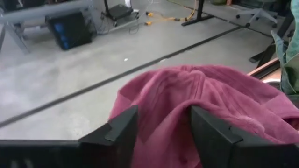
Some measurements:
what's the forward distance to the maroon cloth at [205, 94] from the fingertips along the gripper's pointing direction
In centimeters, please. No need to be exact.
1 cm
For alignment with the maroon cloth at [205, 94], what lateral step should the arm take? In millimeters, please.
right: 32 mm
